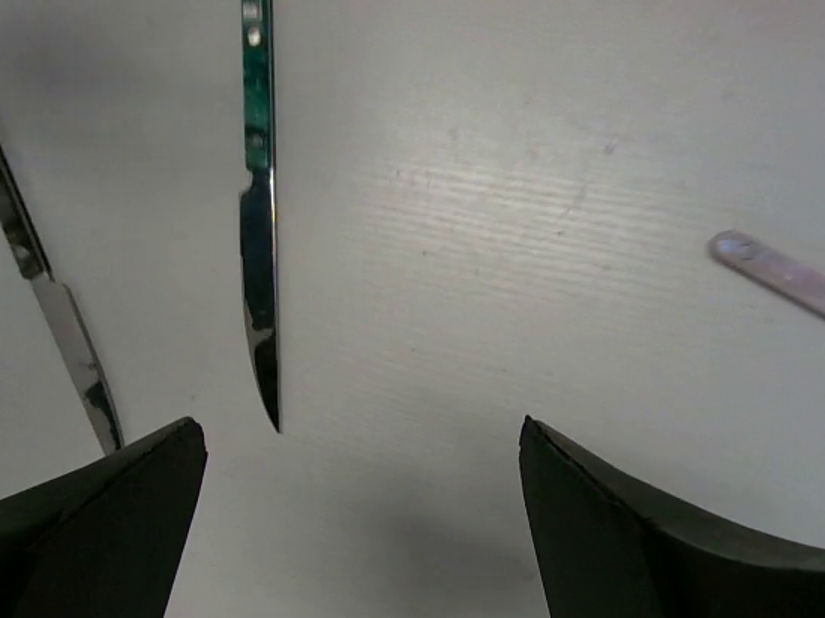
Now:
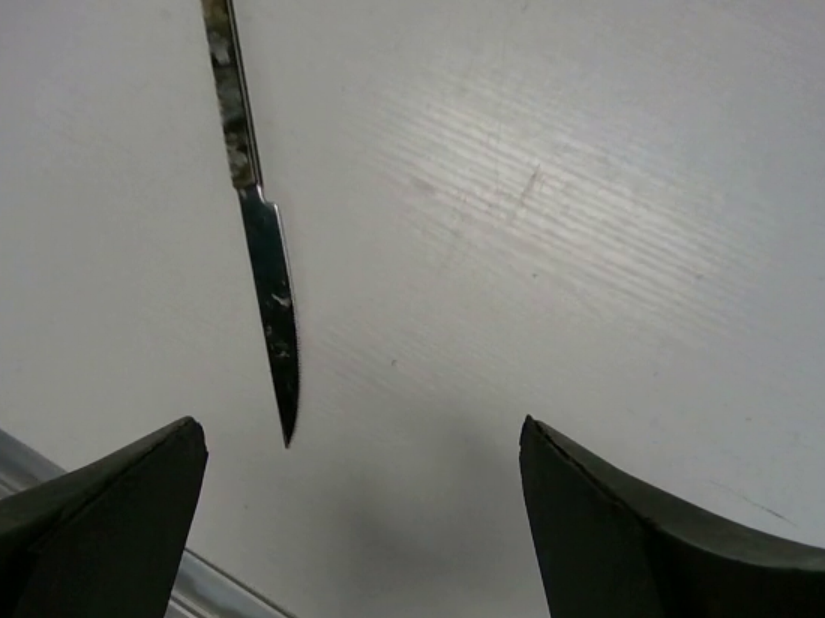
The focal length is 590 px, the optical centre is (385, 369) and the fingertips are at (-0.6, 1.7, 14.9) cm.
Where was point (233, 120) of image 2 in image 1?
[10, 221]
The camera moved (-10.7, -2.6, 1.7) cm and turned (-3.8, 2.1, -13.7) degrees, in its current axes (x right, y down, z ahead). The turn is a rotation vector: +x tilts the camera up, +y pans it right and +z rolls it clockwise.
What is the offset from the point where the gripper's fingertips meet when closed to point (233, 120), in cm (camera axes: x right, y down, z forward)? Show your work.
In image 1: (10, 221)
Lens distortion: small
With the camera's turn undone = (10, 221) rotated by (3.8, -2.1, 13.7) degrees = (23, 83)
Parallax in x = 23 − 233 = -210 px
Pixels from centre = 23 − 385 = -362 px
Depth = (focal length × move right − pixels from centre × move ahead) / parallax = (590 × (-10.7) − (-362) × 1.7) / (-210) = (-6313 − (-615.4)) / (-210) = -5697.6 / (-210) = 27.1 cm
Right of the camera = (x − centre x) × depth / focal length = (233 − 385) × 27.1 / 590 = -7.0 cm
Down from the camera = (y − centre y) × depth / focal length = (120 − 369) × 27.1 / 590 = -11.4 cm
Offset = (right, down, depth) − fingertips = (-7.0, -11.4, 27.1) − (-0.6, 1.7, 14.9) = (-6.4, -13.1, 12.2) cm
Between the fingers? no
